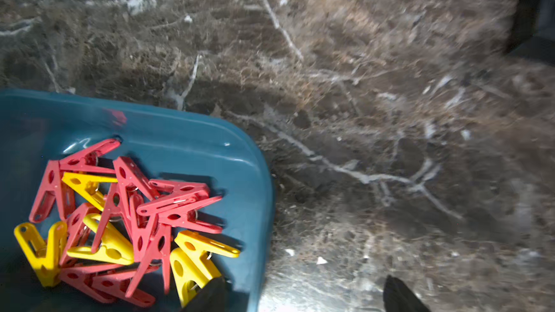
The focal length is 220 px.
Prompt: After going 30 cm forward, am I still short of the red clothespin at pixel (81, 161)?
Response: no

Prompt: What is the lateral distance, with direction, from the gripper tips to the yellow clothespin at pixel (47, 266) (centimetres)?
Response: left by 22.4 cm

Prompt: How much do the fingers need to go left or right to get in line with the red clothespin at pixel (81, 161) (centimetres)?
Response: left by 21.0 cm

Prompt: Please estimate how far the yellow clothespin at pixel (47, 266) lies ahead of the gripper tips along its pointing axis. Give it in centimetres.
Response: 6.6 cm

